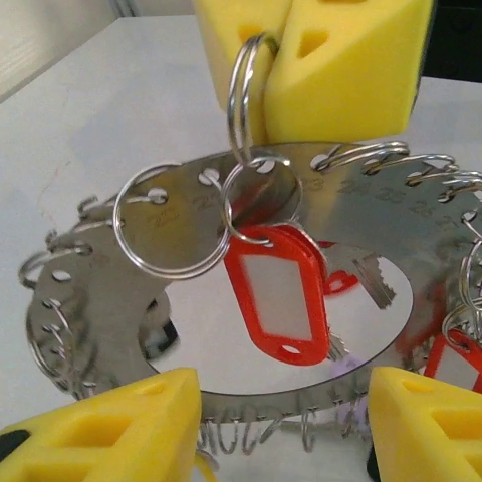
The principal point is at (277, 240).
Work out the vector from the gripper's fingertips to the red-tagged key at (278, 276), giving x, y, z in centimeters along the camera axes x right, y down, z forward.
(-0.1, -2.6, 0.7)
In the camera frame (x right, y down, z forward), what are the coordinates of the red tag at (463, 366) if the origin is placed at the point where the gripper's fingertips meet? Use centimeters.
(5.6, 0.4, 2.7)
